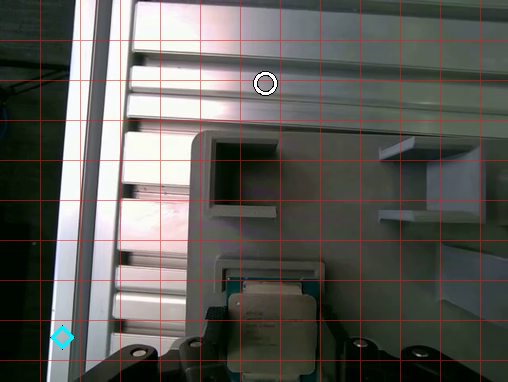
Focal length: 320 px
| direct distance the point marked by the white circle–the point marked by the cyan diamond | 194 millimetres |
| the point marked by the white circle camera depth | 189 millimetres |
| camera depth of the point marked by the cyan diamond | 185 millimetres |
